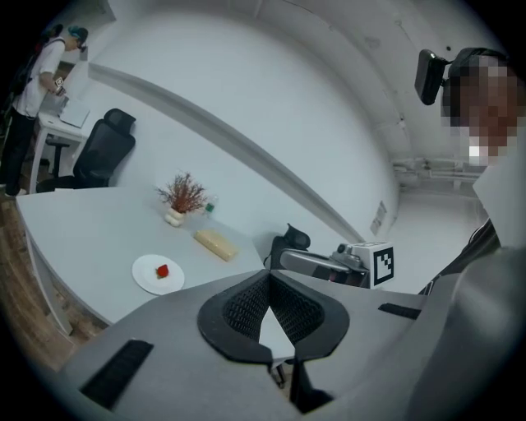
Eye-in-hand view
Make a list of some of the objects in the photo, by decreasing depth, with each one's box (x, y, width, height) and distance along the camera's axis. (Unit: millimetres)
1. black office chair: [264, 224, 47, 46]; 1110 mm
2. yellow rectangular block: [194, 229, 44, 32]; 600 mm
3. white vase: [164, 208, 21, 20]; 546 mm
4. dried red flower: [157, 173, 49, 41]; 531 mm
5. red strawberry: [156, 265, 13, 14]; 269 mm

